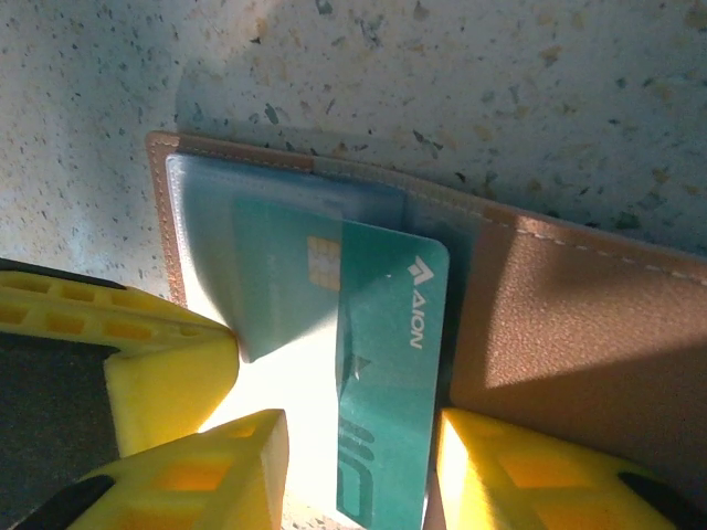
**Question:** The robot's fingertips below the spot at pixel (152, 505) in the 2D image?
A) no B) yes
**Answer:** A)

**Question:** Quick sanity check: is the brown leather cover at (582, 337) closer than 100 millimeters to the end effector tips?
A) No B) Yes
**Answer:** B)

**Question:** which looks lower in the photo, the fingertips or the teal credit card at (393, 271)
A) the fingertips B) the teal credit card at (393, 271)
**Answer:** A)

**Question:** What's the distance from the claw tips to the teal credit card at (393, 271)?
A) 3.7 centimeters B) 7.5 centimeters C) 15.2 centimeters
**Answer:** A)

